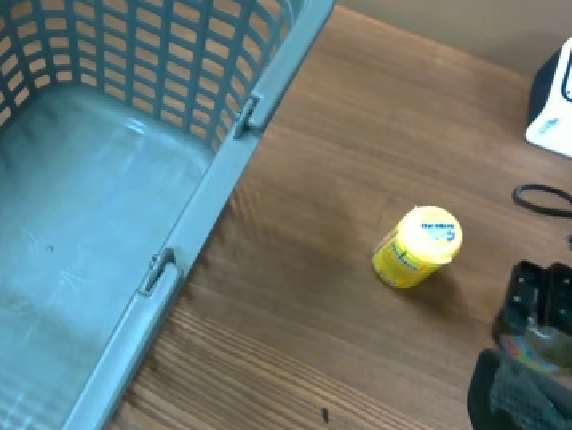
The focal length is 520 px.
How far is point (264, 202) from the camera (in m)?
0.58
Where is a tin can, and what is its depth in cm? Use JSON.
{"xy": [419, 248], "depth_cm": 47.4}
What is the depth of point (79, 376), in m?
0.45
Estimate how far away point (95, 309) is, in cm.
47.4
